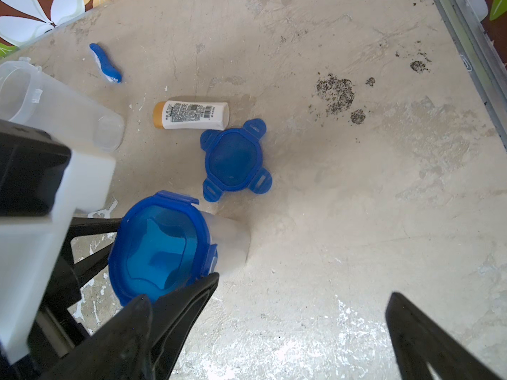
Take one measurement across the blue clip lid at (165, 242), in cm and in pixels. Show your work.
True span ≈ 8.7 cm
Edges: (108, 268), (206, 224)
Span in the image = √((206 - 108)² + (268 - 224)²) = 107 px
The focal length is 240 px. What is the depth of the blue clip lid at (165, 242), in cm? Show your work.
Depth = focal length × true span / span in the image = 240 × 8.7 / 107 = 19.5 cm
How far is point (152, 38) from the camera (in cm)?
43.1
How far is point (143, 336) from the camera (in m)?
0.091
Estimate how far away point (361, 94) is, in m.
0.319
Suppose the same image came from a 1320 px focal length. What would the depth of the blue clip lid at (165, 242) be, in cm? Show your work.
Depth = focal length × true span / span in the image = 1320 × 8.7 / 107 = 107.3 cm
